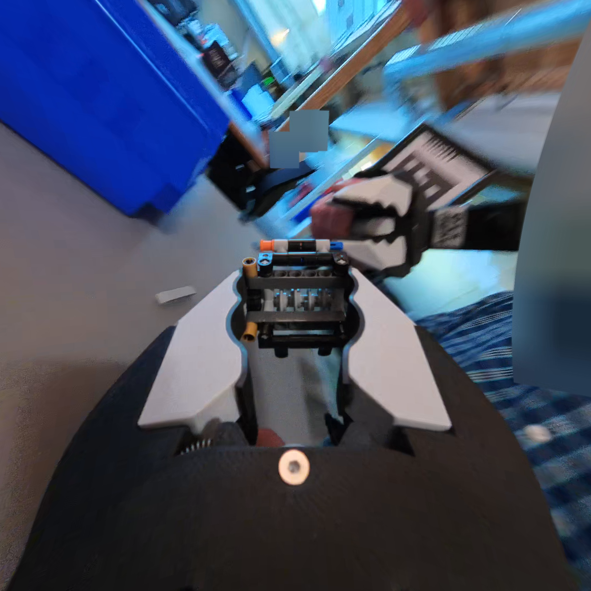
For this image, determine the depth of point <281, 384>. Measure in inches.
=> 9.8 inches
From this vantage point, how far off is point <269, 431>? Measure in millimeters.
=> 196 millimeters
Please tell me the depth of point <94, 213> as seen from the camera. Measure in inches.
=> 7.2 inches
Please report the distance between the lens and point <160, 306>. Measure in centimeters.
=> 18.4 centimeters
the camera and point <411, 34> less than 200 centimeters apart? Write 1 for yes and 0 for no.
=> 0
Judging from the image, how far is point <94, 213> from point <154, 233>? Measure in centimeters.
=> 4.7 centimeters
